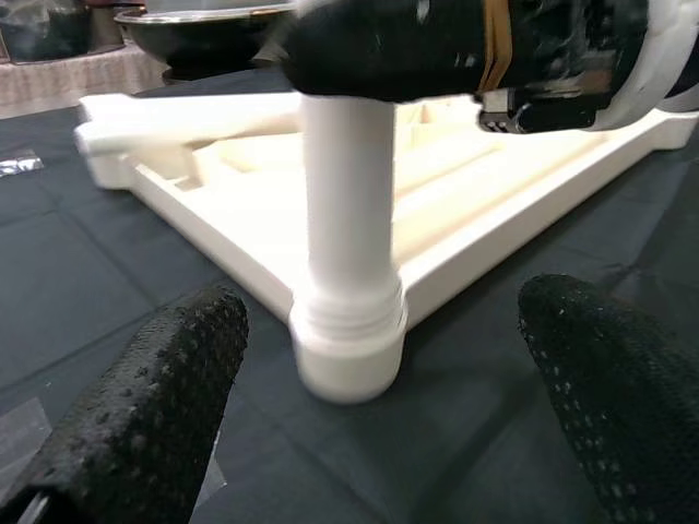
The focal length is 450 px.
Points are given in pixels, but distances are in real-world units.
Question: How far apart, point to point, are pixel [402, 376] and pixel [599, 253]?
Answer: 16cm.

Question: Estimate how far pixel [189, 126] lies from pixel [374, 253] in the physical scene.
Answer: 24cm.

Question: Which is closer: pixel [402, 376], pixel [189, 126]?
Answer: Pixel [402, 376].

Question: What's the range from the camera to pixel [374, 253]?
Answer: 15cm.

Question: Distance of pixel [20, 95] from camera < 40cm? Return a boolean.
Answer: False

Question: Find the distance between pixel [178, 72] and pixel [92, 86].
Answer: 22cm.

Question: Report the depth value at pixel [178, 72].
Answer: 83cm.

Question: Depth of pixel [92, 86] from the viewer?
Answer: 90cm.

